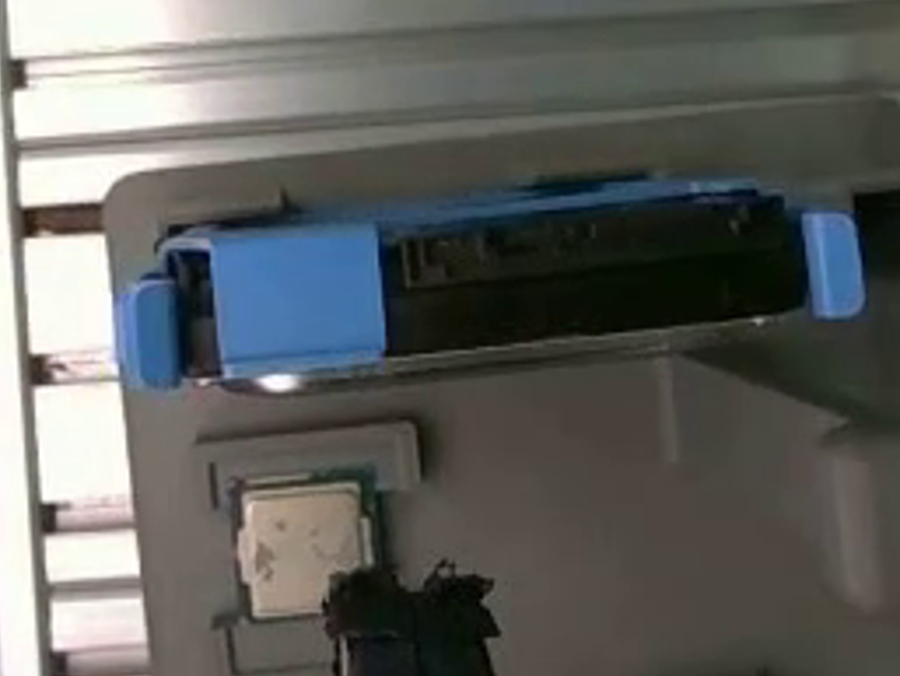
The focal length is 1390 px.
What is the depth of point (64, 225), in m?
0.37
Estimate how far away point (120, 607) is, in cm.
36.8
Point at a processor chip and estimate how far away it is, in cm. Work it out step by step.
Position in the image: (302, 530)
Edges: (239, 549), (372, 549)
Size in pixels = 372 - 239 = 133 px
True size ≈ 3.4 cm
Distance from the camera = focal length * true size / size in pixels = 1390 * 3.4 / 133 = 35.5 cm
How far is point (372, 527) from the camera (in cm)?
35.2
